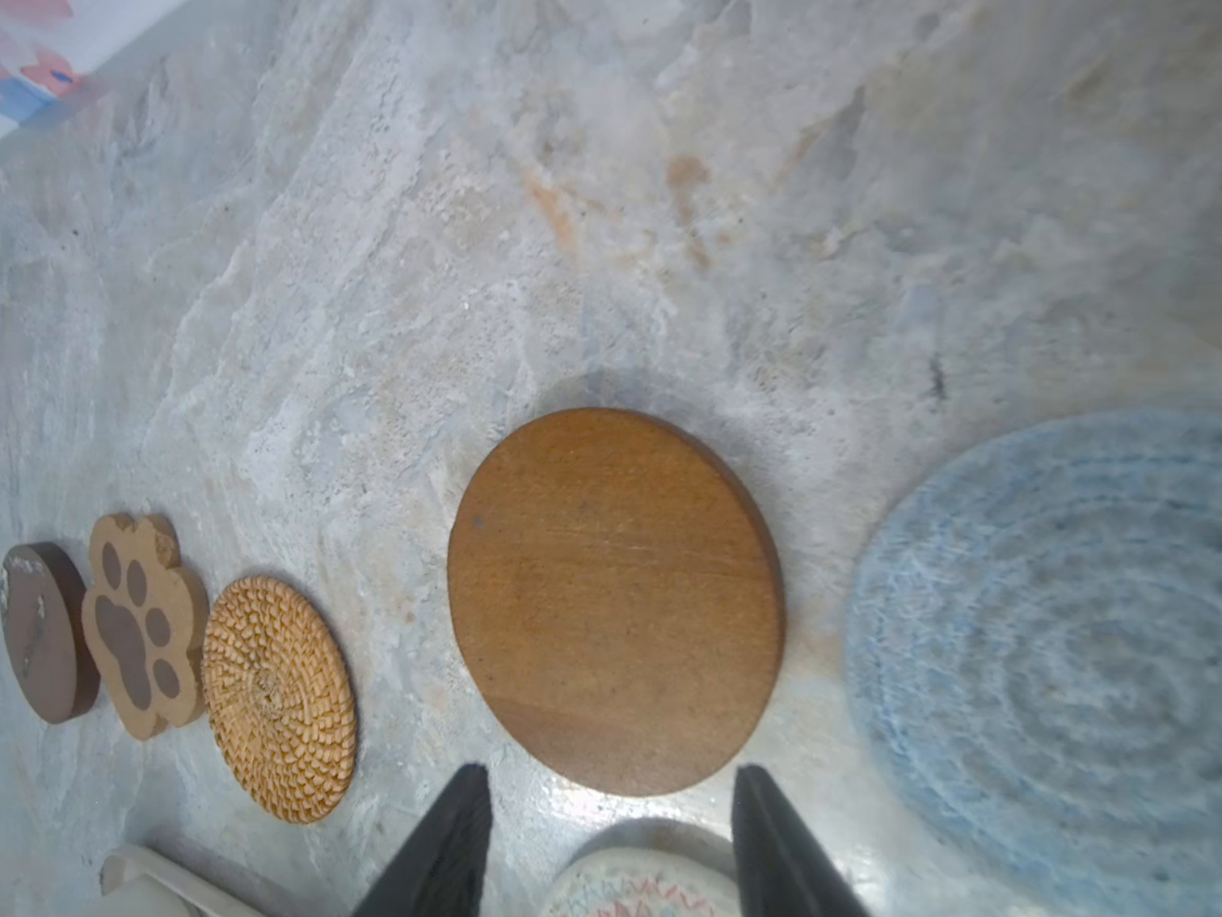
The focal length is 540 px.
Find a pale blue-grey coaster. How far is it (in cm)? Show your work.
Pixel: (1139, 618)
Edges: (1136, 412), (1136, 916)
Span in pixels = 916 - 412 = 504 px
True span ≈ 9.9 cm
Distance = focal length * true span / span in pixels = 540 * 9.9 / 504 = 10.6 cm
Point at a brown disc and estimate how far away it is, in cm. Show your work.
Pixel: (611, 554)
Edges: (587, 408), (646, 795)
Span in pixels = sqrt((646 - 587)^2 + (795 - 408)^2) = 391 px
True span ≈ 10.9 cm
Distance = focal length * true span / span in pixels = 540 * 10.9 / 391 = 15.1 cm
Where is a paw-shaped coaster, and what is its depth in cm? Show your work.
Pixel: (147, 601)
Edges: (139, 739), (149, 516)
Span in pixels = sqrt((149 - 139)^2 + (739 - 516)^2) = 223 px
True span ≈ 12.7 cm
Distance = focal length * true span / span in pixels = 540 * 12.7 / 223 = 30.8 cm
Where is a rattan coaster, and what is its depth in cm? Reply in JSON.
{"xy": [276, 682], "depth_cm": 24.4}
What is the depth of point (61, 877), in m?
0.403
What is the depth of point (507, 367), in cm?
18.0
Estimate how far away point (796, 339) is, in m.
0.139
